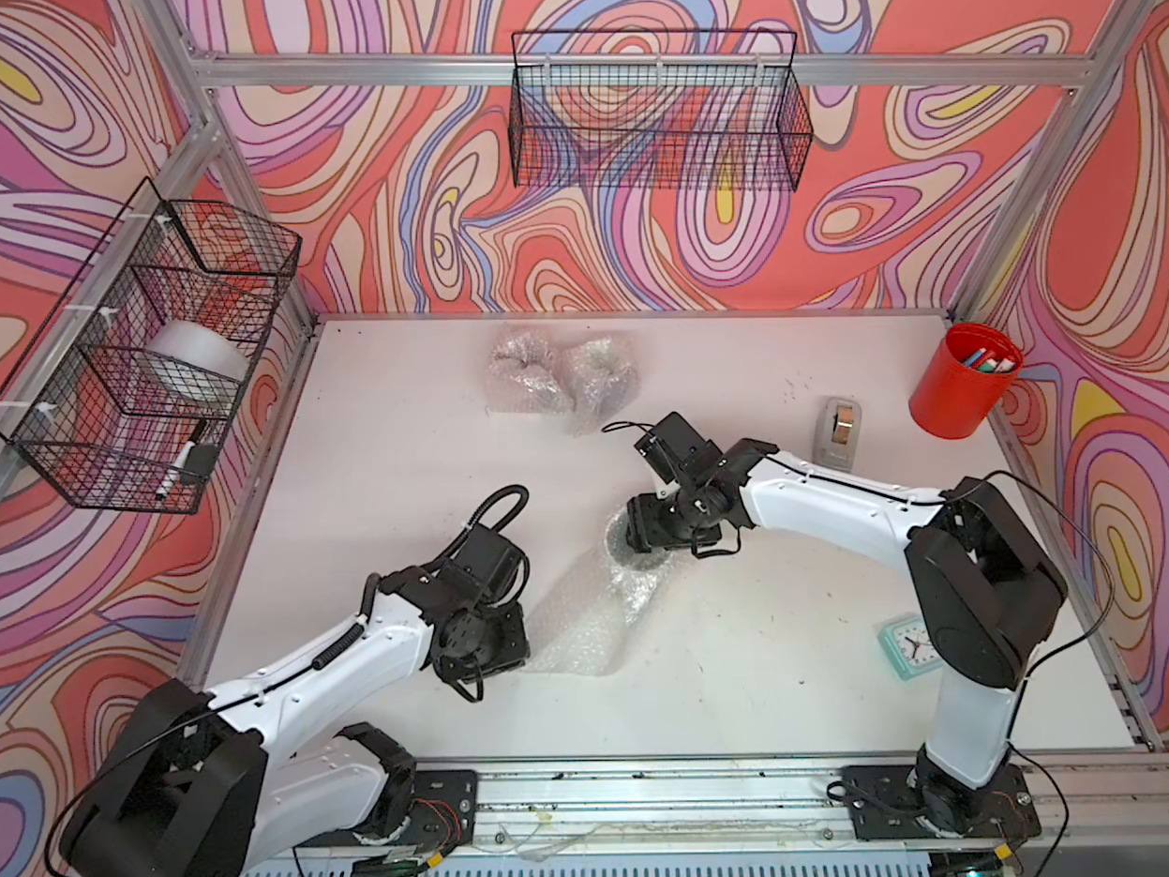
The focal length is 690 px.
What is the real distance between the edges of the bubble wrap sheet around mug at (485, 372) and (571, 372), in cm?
12.9
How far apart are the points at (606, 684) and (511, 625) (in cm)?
15.3
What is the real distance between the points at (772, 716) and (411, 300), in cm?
88.1
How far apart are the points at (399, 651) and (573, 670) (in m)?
0.337
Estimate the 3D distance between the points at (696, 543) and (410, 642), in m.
0.350
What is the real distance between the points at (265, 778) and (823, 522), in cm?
44.3
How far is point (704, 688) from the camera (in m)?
0.831
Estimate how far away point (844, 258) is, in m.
1.187
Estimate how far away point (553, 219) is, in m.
1.117
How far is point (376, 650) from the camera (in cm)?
53.9
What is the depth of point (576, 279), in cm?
121.2
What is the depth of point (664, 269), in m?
1.201
